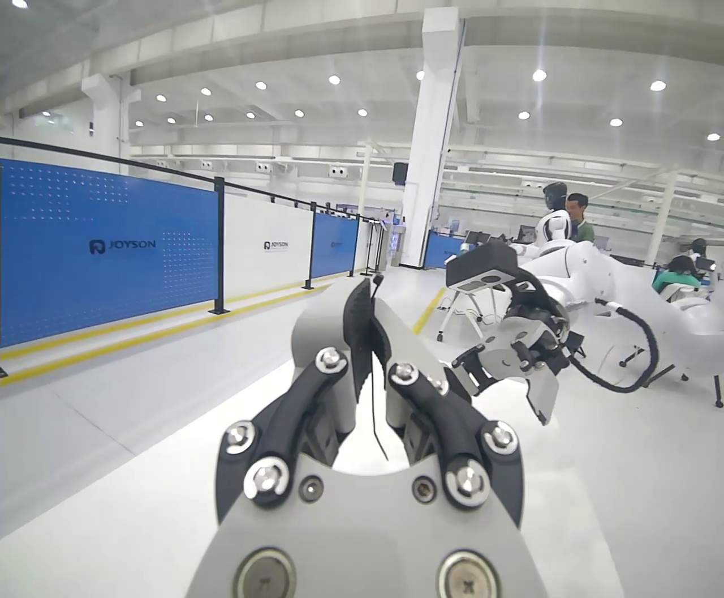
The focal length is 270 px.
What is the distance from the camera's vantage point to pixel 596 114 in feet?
13.807

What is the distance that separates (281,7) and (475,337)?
17.399ft

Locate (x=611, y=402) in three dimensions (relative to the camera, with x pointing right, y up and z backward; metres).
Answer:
(1.696, -0.721, -1.789)

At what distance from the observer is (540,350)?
260mm

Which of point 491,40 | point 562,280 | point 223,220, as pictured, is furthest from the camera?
point 491,40

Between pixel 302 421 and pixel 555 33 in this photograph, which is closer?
pixel 302 421

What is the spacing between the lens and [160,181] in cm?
171.4

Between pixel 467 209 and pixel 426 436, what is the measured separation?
6216 mm

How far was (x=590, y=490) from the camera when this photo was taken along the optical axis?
3.632 feet

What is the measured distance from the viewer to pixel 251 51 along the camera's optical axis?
429.4 centimetres

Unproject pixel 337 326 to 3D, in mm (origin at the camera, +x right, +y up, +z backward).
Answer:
(-11, -10, -100)

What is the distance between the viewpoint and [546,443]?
469mm

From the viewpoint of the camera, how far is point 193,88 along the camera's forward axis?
4.907 m

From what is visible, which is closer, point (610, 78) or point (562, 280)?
point (562, 280)

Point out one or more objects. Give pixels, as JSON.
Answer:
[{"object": "thin black plastic zip tie", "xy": [373, 408]}]

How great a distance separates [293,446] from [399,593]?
3.6 cm

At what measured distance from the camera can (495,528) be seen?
0.163 feet

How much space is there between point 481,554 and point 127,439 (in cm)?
148.5
